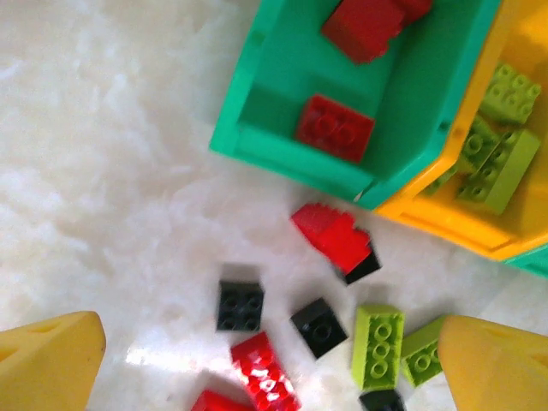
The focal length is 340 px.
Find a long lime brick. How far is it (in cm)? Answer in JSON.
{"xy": [379, 323], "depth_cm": 26.4}
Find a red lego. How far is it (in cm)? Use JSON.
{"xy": [330, 126], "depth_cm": 23.0}
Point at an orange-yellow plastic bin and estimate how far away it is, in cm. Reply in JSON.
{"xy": [516, 42], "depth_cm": 26.4}
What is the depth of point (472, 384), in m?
0.08
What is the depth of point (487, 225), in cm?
24.0
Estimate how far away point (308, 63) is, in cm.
24.3
